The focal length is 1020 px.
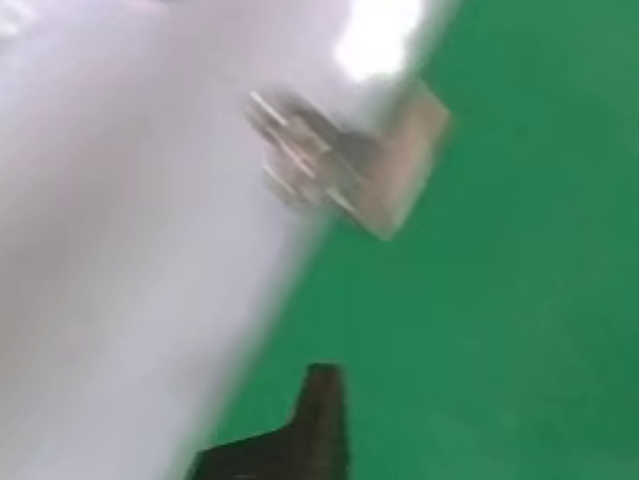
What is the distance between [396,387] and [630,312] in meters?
0.075

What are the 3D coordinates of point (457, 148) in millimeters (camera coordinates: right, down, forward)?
(49, -31, 356)

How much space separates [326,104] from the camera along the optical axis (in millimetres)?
385

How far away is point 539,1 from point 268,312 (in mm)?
171

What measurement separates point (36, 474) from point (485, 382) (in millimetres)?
139

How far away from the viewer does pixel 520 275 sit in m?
0.318

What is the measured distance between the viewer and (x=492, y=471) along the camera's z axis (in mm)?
276

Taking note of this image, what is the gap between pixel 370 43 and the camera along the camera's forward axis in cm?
40.0

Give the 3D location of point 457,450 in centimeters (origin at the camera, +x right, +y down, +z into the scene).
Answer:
(3.9, 6.0, 28.2)

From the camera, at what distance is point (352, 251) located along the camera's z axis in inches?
13.14

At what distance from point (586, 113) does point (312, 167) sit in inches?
3.86

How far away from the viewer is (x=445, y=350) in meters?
0.305

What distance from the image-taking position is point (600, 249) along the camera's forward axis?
32.0 cm

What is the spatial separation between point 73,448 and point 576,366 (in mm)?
156

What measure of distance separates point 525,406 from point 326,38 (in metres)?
0.181

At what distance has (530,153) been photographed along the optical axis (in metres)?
0.351

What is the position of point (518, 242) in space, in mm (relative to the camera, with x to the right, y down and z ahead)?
(65, 1, 327)

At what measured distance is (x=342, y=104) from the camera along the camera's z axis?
383mm
